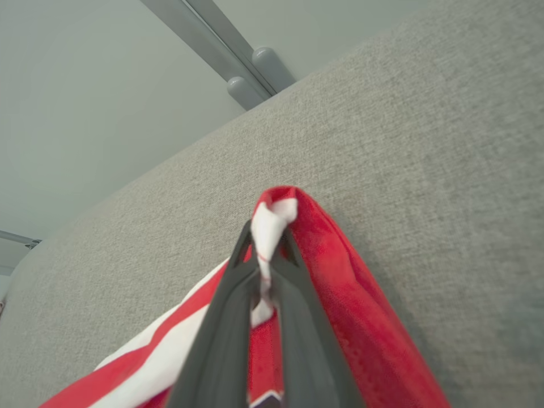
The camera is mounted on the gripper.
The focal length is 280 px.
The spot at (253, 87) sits 487 millimetres from the camera.
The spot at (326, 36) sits 432 millimetres from the camera.
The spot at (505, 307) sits 75 millimetres from the camera.
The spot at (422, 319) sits 84 millimetres from the camera.
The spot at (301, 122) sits 156 millimetres from the camera.
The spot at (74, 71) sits 425 millimetres from the camera.
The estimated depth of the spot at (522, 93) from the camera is 95 millimetres.
